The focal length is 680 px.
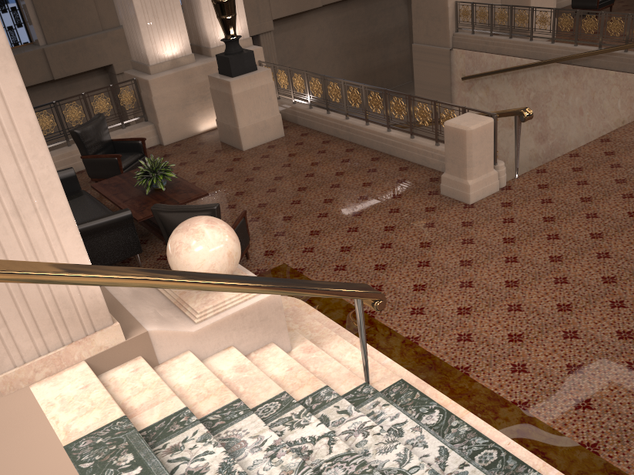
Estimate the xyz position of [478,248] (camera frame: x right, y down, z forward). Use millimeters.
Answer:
(1517, 105, 6424)

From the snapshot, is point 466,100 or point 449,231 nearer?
point 449,231

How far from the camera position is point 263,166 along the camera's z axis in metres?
9.14

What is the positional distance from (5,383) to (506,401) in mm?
3142

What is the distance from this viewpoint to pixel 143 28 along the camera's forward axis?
10145 mm

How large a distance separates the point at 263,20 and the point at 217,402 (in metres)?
15.9

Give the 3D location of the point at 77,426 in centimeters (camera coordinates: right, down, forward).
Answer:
(-124, 97, 342)

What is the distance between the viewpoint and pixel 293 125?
10510 millimetres

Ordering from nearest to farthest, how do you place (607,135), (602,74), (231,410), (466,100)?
(231,410), (607,135), (602,74), (466,100)

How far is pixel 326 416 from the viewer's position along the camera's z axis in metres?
3.97

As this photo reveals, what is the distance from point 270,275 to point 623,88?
6983 millimetres

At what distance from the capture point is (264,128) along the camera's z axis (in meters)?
9.88

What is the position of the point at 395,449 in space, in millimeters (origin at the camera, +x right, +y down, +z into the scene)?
(437, 1171, 3653)

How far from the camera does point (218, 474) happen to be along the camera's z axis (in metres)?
3.16

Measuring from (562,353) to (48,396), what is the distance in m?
3.50

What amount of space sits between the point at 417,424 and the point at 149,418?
1580 mm

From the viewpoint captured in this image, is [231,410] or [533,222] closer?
[231,410]

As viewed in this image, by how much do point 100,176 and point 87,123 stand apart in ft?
2.27

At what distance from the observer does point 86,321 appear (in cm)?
391

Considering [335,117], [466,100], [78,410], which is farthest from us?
[466,100]

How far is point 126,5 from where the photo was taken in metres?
10.2

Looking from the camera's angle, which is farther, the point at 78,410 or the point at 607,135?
the point at 607,135

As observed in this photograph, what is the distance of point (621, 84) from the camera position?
10.6 meters
